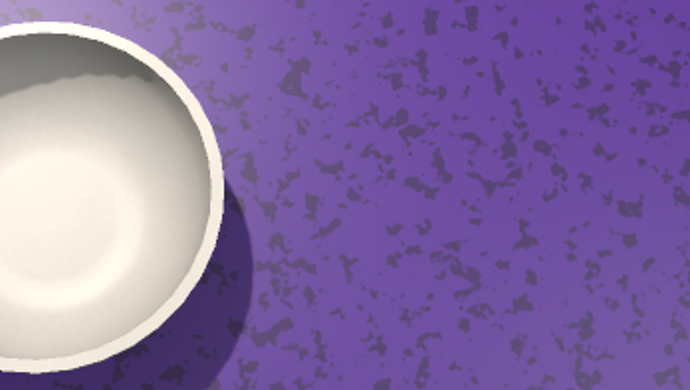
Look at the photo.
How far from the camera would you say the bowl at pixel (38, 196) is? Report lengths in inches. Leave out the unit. 12.7
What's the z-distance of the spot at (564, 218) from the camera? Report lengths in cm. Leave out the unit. 33.8
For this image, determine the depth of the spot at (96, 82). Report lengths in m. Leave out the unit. 0.325
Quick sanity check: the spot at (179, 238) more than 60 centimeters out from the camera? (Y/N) N.
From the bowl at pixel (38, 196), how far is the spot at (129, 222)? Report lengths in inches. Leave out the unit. 0.9
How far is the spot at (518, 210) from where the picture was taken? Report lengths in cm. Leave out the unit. 33.8
